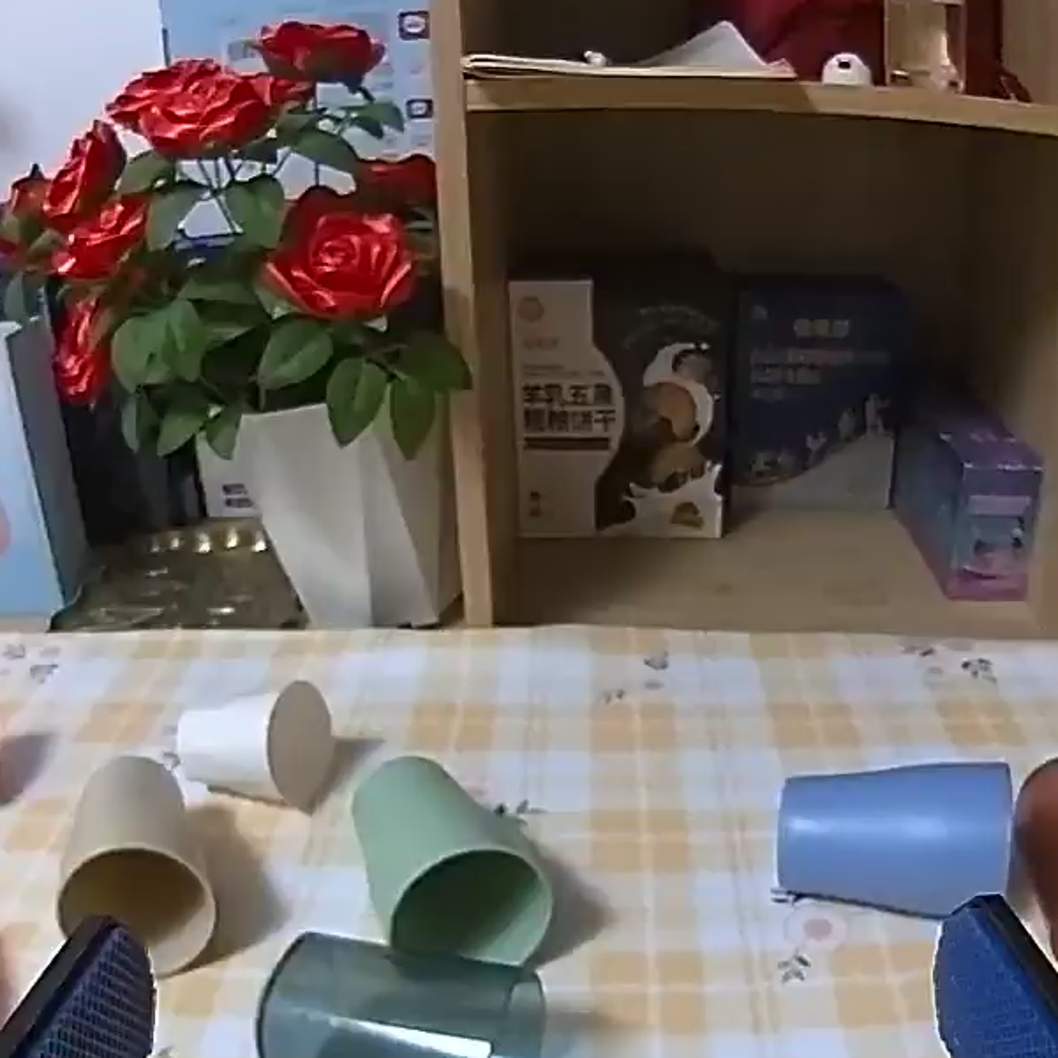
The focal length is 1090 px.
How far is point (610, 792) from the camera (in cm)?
57.2
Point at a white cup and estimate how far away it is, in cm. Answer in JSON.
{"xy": [272, 750], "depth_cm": 53.5}
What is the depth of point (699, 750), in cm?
60.6
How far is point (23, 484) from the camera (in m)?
0.789
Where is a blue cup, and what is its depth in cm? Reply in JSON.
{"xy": [919, 838], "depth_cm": 45.0}
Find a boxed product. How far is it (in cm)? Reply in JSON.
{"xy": [616, 351], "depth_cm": 83.8}
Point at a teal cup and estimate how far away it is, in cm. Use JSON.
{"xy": [420, 845], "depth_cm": 43.6}
